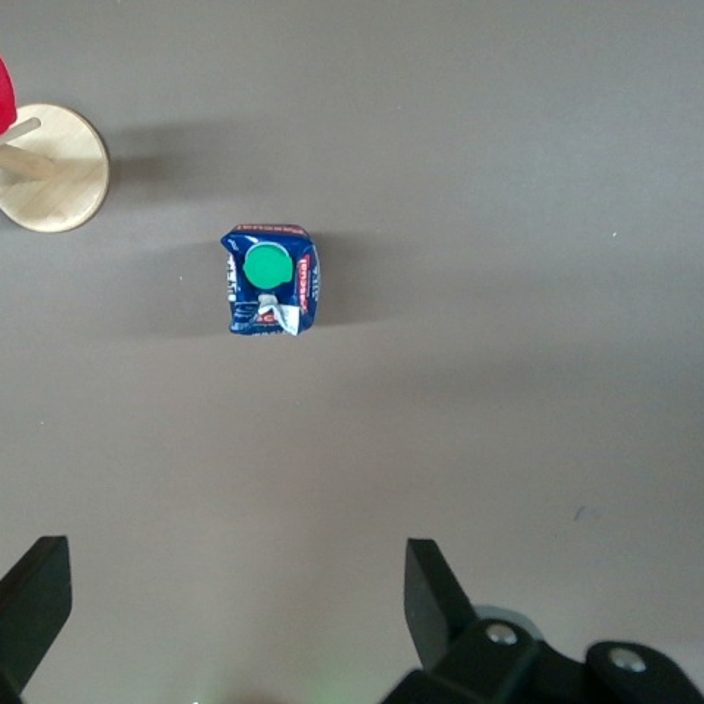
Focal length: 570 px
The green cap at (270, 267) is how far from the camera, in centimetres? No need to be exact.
40 centimetres

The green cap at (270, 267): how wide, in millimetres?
34 millimetres

